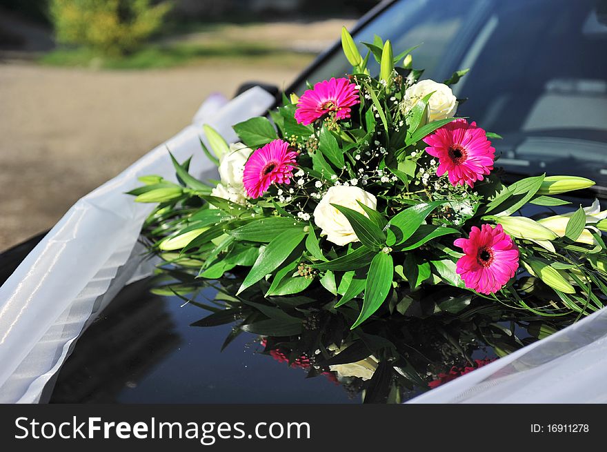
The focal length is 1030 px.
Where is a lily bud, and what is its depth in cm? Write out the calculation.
Location: (525, 228)
Endpoints: (496, 220), (556, 237)
Apparent span = √((556 - 496)² + (237 - 220)²) = 62 px
Real span ≈ 8.4 cm
Distance from the camera = focal length × real span / apparent span = 1030 × 8.4 / 62 = 139.5 cm
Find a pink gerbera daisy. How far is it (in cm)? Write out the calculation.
Location: (461, 152)
Endpoints: (436, 130), (487, 174)
Apparent span = √((487 - 436)² + (174 - 130)²) = 67 px
Real span ≈ 9.1 cm
Distance from the camera = focal length × real span / apparent span = 1030 × 9.1 / 67 = 139.9 cm
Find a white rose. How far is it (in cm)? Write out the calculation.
Location: (337, 218)
Endpoints: (325, 234), (358, 188)
Apparent span = √((358 - 325)² + (234 - 188)²) = 57 px
Real span ≈ 7.8 cm
Distance from the camera = focal length × real span / apparent span = 1030 × 7.8 / 57 = 140.9 cm
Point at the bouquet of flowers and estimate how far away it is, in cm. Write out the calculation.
Location: (368, 346)
Endpoints: (154, 291), (565, 326)
Apparent span = √((565 - 154)² + (326 - 291)²) = 412 px
Real span ≈ 54.9 cm
Distance from the camera = focal length × real span / apparent span = 1030 × 54.9 / 412 = 137.2 cm
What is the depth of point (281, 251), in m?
1.429
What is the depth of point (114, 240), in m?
1.664
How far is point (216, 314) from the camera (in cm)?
144.4
